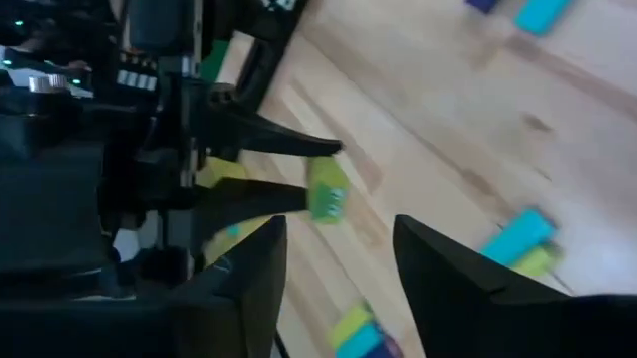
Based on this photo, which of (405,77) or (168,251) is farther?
(405,77)

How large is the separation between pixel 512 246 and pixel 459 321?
0.232 m

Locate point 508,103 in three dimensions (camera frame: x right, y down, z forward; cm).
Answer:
(16.6, -6.6, 28.3)

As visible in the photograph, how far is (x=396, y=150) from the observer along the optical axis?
367 mm

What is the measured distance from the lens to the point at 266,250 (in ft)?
0.255

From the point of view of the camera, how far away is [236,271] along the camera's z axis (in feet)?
0.222

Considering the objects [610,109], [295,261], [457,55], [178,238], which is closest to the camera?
[178,238]

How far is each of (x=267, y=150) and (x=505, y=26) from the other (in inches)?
10.01

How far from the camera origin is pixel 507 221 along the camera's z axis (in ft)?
0.922

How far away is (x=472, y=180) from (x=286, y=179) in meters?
0.287

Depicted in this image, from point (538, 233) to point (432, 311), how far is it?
221 millimetres

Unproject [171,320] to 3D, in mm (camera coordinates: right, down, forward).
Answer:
(-15, 14, 33)

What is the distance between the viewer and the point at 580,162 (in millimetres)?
245

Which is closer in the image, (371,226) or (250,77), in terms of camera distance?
(371,226)

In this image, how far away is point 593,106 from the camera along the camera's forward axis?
24.0cm

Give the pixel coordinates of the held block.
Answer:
[327, 194]

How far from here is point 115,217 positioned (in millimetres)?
156

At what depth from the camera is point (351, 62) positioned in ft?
1.384
